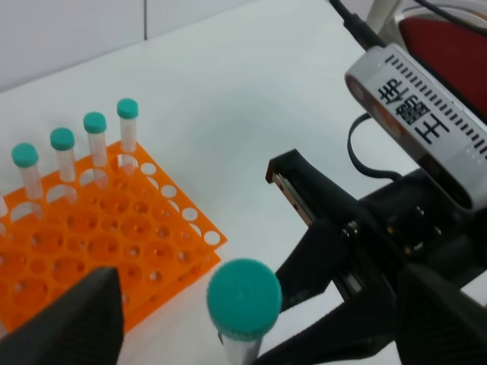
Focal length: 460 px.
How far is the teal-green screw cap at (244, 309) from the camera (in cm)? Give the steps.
Physical size: about 2.1 cm
Edges: (244, 258), (244, 340)
Size in pixels = 340 - 258 = 82 px
Distance = focal length * physical size / size in pixels = 460 * 2.1 / 82 = 11.8 cm
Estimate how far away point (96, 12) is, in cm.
60.9
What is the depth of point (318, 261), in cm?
22.3
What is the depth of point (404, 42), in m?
1.608
